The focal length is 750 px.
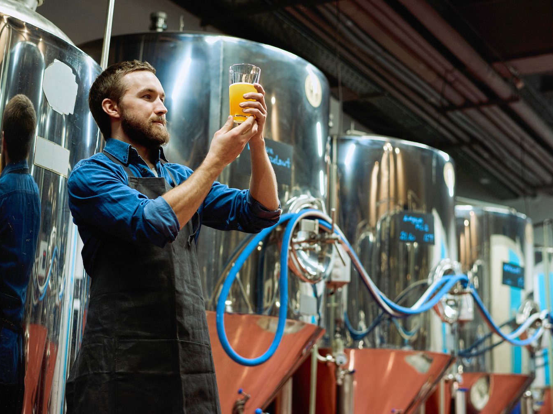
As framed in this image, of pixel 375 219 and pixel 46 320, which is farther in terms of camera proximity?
pixel 375 219

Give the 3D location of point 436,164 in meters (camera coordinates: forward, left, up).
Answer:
(5.19, -1.11, 0.29)

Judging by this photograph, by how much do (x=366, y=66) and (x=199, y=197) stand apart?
4.72m

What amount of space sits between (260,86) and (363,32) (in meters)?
3.86

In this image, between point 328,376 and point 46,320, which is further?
point 328,376

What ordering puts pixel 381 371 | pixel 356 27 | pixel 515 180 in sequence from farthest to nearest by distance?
pixel 515 180 → pixel 356 27 → pixel 381 371

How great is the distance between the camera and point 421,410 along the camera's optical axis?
5429 mm

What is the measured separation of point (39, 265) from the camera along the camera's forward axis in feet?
8.24

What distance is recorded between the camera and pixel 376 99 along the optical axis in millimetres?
7021

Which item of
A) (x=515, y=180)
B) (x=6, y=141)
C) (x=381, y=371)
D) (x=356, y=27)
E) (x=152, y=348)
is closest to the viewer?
(x=152, y=348)

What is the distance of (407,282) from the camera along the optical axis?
4844mm

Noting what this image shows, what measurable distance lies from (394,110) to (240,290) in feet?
14.5

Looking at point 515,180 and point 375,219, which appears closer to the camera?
point 375,219

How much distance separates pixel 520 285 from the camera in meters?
6.71

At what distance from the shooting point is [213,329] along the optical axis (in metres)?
3.29

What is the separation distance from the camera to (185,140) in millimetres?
3411

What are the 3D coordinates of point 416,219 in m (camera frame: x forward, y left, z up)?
(4.94, -0.92, -0.08)

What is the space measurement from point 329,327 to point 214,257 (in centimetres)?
169

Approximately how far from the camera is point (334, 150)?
5029 mm

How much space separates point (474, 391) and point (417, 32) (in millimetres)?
2960

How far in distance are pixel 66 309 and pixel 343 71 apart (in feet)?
14.0

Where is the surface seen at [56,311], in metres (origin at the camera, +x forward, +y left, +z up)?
(2.58, 0.76, -0.36)

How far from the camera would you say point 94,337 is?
73.9 inches
